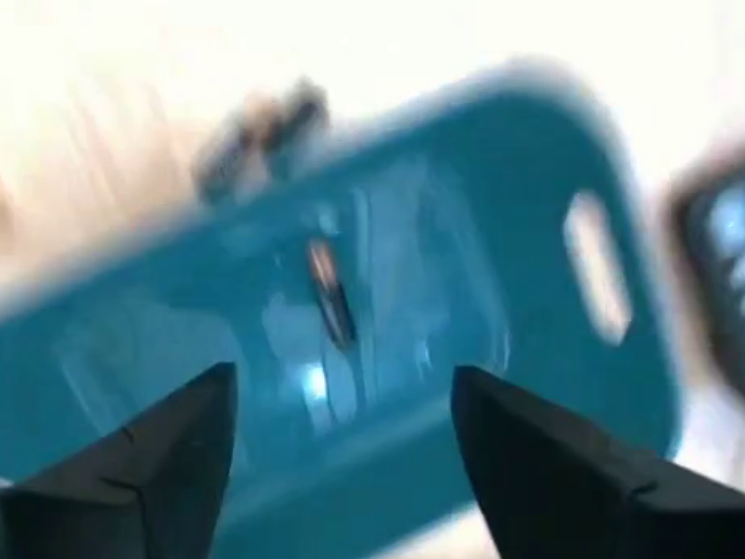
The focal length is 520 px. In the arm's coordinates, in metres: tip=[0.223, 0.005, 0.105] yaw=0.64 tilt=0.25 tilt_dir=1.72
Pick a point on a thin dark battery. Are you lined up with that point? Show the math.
Thin dark battery: pixel (329, 293)
Going straight down, the gripper lands at: (295, 302)
Error right in the image: about 0.014 m
Error up in the image: about 0.003 m
Image right, in the arm's axes = (cos(yaw), sin(yaw)) = (cos(0.64), sin(0.64)) = (0.802, 0.597)
Image up, in the arm's axes = (-sin(yaw), cos(yaw)) = (-0.597, 0.802)
Move = error right * image right + error up * image up = 0.014 * (0.802, 0.597) + 0.003 * (-0.597, 0.802) = (0.009, 0.011) m
Target = tip + move = (0.223, 0.005) + (0.009, 0.011) = (0.232, 0.016) m
Length of the move = sqrt(0.009^2 + 0.011^2) = 0.014 m
Lined up (within 0.02 m)? 0.014 < 0.02, so yes
